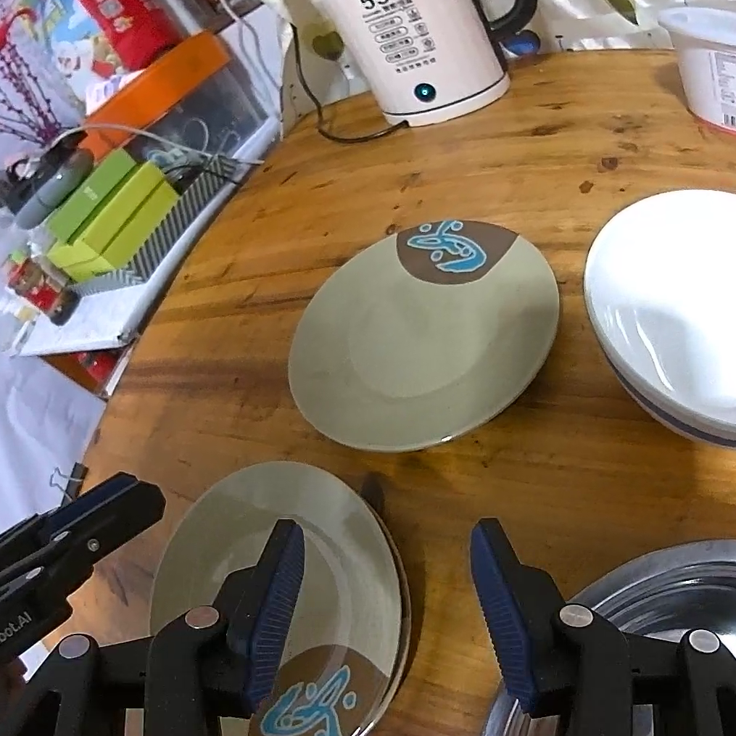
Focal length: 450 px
Is the measured width of the beige plate at (414,346) below 10 centimeters? Answer yes or no. no
What should the robot do to move the beige plate at (414,346) to where the electric kettle at (422,35) is? Give the distances along the camera's left/right, up/down and forward/back. right by 1.8 centimeters, up by 30.0 centimeters, forward by 5.5 centimeters
